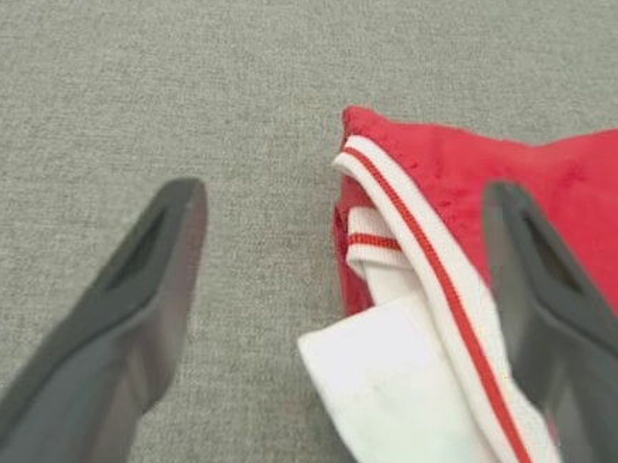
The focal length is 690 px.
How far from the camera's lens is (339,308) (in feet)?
0.60

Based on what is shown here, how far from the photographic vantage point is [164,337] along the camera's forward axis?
0.08 meters

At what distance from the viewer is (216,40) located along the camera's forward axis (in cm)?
26.0

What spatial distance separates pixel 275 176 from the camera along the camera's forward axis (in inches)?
8.39

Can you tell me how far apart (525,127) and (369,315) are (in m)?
0.12

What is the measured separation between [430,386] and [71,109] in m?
0.15

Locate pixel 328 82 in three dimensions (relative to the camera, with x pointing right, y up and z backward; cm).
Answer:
(0.8, 5.5, -24.7)

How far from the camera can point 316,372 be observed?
15.2 cm

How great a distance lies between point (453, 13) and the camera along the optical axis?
29.2 centimetres

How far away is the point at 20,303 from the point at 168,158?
0.206 ft

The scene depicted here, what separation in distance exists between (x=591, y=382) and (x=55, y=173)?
172 millimetres

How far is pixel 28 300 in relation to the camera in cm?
17.7

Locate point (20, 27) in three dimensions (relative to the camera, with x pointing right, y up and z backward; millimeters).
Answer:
(-110, 79, -257)

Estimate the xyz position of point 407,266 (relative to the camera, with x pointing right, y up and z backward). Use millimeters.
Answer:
(25, -8, -167)

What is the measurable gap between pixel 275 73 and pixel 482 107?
77mm

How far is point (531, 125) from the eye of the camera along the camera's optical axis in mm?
239

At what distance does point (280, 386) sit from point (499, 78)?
154 millimetres

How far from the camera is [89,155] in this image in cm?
21.2
